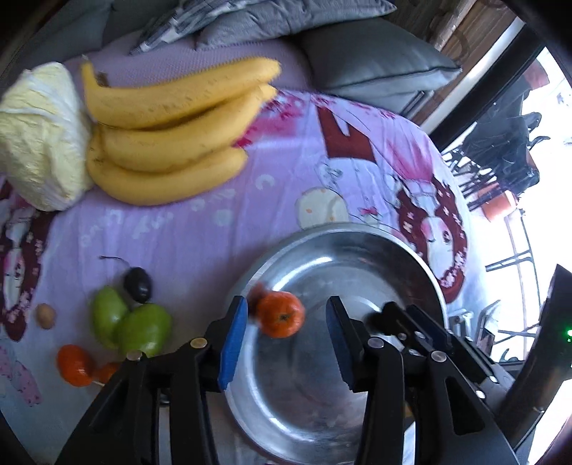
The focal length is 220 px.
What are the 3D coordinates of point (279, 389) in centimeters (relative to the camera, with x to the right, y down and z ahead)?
(-0.5, 12.5, 16.2)

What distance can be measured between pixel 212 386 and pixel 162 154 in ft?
0.559

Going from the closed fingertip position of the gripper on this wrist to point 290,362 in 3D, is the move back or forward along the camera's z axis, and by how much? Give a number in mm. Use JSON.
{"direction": "forward", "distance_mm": 42}

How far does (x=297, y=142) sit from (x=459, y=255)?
28.5 cm

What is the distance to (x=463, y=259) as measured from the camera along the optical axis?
10.03 inches

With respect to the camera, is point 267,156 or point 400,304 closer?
point 400,304

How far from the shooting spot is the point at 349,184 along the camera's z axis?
0.246m

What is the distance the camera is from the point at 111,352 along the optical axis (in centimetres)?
13.4

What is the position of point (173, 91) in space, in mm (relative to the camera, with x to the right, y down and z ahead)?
(-88, -122, 124)

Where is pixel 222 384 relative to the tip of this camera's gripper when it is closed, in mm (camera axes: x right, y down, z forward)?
(-23, 17, -63)

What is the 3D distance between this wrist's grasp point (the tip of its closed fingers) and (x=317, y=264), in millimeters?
79

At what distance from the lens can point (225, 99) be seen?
15.9cm

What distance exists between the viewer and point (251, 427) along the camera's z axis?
125 millimetres

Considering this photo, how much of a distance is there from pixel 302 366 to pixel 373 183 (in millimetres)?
228

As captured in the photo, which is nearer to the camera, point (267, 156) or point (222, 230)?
point (222, 230)

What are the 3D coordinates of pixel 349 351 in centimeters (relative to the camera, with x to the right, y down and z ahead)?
(2.5, 4.1, 7.5)

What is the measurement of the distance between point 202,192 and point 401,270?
0.220 meters

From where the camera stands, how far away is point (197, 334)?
16.1 cm

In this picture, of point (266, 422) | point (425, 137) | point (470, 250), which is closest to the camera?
point (266, 422)

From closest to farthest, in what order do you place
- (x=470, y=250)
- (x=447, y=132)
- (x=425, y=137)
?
1. (x=470, y=250)
2. (x=425, y=137)
3. (x=447, y=132)

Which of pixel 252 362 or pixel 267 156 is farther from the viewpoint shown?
pixel 267 156

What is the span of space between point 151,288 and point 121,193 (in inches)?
3.81

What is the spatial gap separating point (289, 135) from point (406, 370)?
0.269 meters

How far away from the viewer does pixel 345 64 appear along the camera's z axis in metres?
0.283

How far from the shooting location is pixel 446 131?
1.931 feet

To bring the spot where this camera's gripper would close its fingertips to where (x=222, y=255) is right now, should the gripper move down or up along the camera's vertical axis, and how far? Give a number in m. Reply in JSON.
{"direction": "up", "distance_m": 0.026}

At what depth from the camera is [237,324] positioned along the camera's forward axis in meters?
0.098
